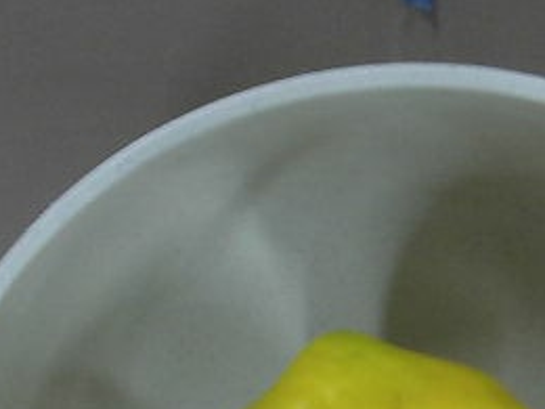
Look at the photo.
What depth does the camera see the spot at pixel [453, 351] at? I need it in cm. Roughly 20.2 cm
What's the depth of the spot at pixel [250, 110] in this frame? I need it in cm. Roughly 14.2 cm
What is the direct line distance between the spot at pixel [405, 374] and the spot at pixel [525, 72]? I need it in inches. Roughly 3.4 in
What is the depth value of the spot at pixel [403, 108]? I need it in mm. Roughly 168 mm
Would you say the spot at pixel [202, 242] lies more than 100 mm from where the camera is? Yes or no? Yes
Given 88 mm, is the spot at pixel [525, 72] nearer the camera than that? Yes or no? No
